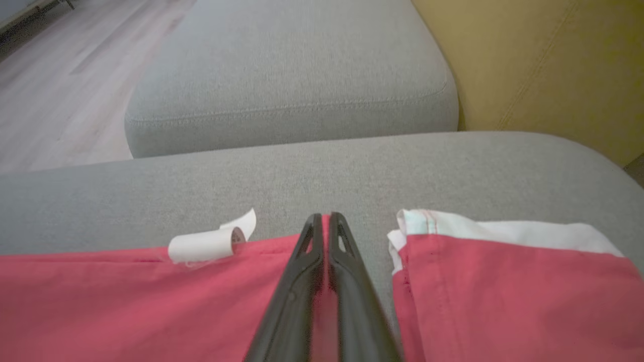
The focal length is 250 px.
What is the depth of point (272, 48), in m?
0.40
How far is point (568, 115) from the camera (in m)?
0.30
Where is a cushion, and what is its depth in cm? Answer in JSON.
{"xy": [273, 72], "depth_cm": 37.1}
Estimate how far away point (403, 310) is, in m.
0.14
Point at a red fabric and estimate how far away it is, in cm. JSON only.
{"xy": [501, 302], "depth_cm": 11.8}
